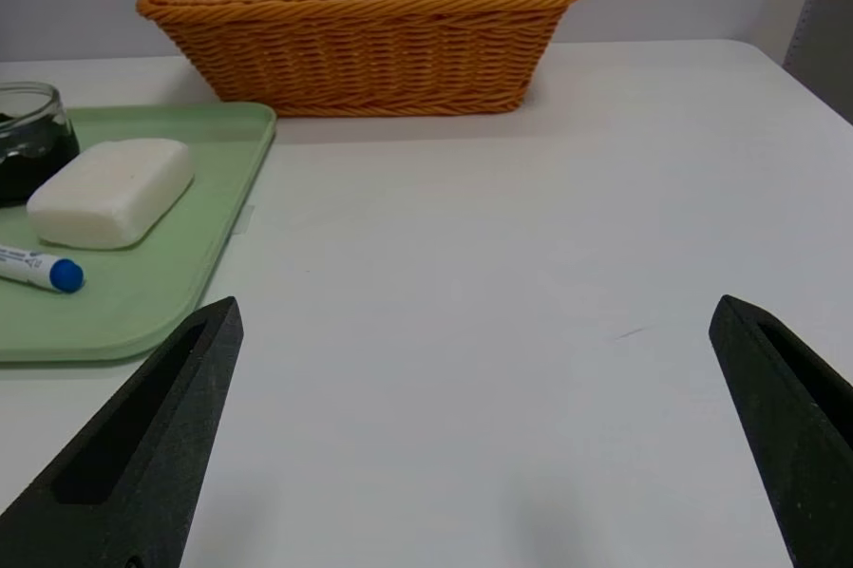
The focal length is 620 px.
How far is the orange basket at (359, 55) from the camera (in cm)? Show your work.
Actual size ≈ 24.4 cm
Edges: (186, 57), (540, 57)
Size in pixels = 540 - 186 = 354 px
Distance = focal length × actual size / size in pixels = 620 × 24.4 / 354 = 42.7 cm
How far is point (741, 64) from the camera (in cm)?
52.0
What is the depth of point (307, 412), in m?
0.245
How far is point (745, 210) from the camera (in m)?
0.346
